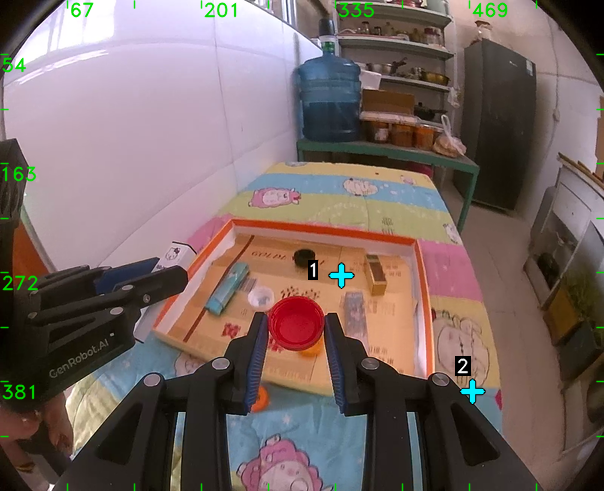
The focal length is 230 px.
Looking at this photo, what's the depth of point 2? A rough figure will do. 16cm
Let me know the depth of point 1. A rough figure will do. 30cm
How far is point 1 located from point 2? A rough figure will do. 22cm
